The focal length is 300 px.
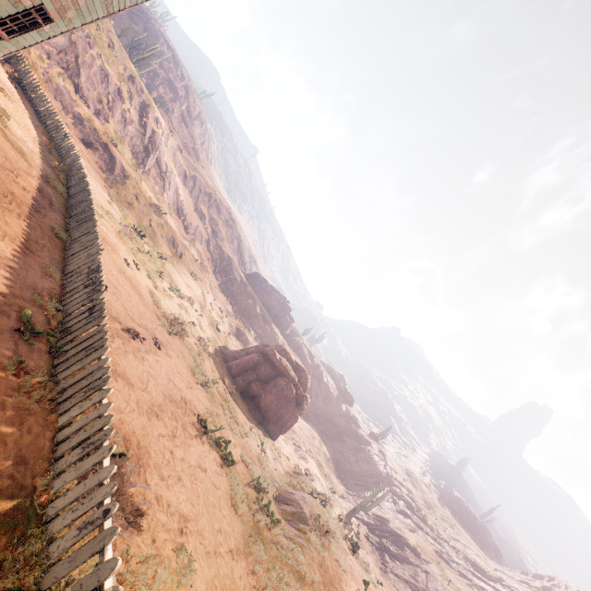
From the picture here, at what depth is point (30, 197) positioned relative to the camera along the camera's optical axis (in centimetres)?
881

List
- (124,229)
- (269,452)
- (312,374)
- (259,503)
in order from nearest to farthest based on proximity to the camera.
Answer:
(259,503) → (124,229) → (269,452) → (312,374)

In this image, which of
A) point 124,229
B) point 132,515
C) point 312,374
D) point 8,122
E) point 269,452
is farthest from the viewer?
point 312,374

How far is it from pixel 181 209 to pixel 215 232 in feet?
39.6

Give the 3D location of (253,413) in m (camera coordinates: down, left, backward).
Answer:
(8.51, 3.04, -21.36)

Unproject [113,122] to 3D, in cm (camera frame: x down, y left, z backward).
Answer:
(-1572, 1656, -2683)

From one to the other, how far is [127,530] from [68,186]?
13477 millimetres

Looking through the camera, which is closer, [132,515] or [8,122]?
[132,515]

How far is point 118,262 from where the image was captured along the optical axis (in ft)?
42.6

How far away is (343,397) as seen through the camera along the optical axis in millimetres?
59031

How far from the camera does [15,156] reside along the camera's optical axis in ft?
31.2

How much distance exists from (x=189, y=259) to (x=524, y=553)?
342 ft

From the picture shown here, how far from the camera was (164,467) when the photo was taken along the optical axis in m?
6.27

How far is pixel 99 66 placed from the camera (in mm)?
26109

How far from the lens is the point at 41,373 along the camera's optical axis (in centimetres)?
494

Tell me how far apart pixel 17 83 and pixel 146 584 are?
72.5ft

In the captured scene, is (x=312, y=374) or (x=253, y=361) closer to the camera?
(x=253, y=361)

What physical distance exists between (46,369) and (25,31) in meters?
10.8

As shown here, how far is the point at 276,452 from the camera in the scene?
827 inches

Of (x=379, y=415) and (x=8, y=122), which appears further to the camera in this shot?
(x=379, y=415)

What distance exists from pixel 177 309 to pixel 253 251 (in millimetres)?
50304

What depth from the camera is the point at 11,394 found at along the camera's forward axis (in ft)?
13.5

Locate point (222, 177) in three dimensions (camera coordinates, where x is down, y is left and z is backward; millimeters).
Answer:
(-30331, 18912, -76125)
